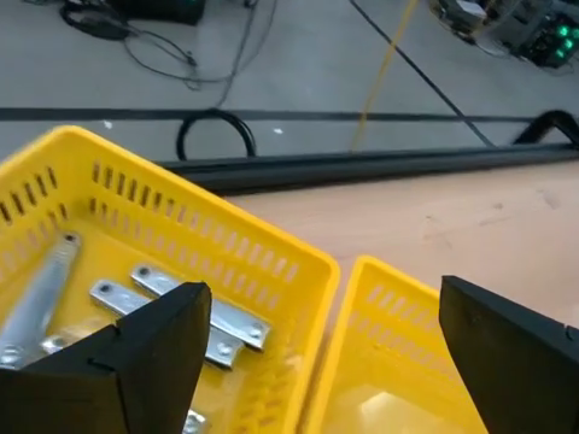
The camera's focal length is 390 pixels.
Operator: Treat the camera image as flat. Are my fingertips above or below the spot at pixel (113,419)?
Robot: above
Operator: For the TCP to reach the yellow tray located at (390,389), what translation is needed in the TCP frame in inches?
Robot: 1.9 to the right, 4.3 down, 3.0 forward
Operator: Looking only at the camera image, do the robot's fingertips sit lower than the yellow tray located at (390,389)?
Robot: no
